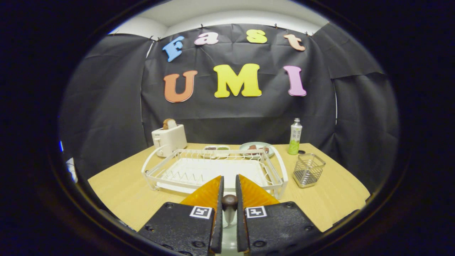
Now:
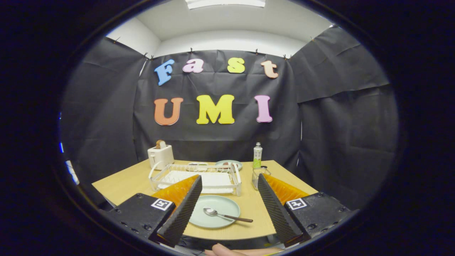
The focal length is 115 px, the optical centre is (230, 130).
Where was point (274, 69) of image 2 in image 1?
[299, 42]
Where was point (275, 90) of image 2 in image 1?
[305, 63]
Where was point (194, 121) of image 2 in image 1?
[211, 94]
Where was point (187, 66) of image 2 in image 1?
[200, 39]
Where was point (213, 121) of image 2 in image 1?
[235, 94]
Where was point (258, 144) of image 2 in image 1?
[297, 120]
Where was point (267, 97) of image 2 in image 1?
[298, 68]
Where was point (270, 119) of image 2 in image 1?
[304, 93]
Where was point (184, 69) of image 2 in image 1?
[196, 42]
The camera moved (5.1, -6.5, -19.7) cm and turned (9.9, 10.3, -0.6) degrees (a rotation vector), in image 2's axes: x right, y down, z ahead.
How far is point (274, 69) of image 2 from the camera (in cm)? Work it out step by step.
Match in image 1: (299, 42)
Lens distortion: too large to triangulate
Estimated depth ≈ 106.9 cm
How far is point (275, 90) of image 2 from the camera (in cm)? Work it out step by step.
Match in image 1: (305, 63)
Lens distortion: too large to triangulate
Estimated depth ≈ 104.1 cm
